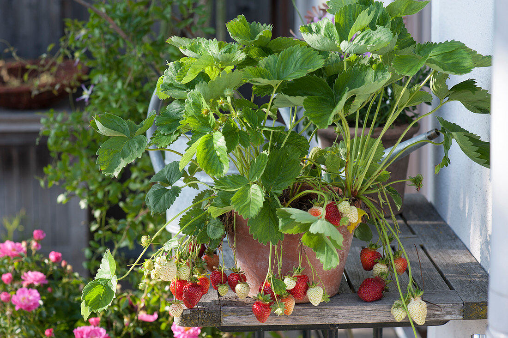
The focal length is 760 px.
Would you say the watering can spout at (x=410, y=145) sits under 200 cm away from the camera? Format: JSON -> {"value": true}
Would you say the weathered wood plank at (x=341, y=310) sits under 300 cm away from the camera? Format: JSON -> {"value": true}
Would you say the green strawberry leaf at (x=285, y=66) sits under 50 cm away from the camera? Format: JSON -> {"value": false}
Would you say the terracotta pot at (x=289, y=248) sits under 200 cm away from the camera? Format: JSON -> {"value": true}
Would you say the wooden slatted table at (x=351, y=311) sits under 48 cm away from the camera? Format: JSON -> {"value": false}
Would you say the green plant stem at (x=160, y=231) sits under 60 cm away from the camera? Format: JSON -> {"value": false}
